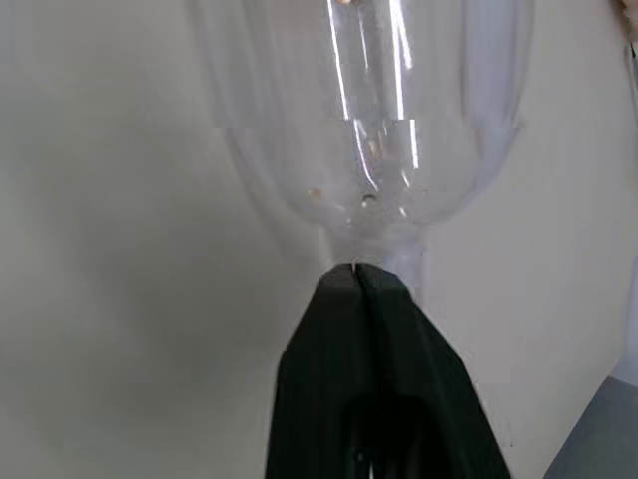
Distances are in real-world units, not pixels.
pixel (145,104) ↔ pixel (147,188) distance	2 cm
camera-to-pixel (393,329) distance	7 cm
distance from camera to pixel (276,249)	12 cm
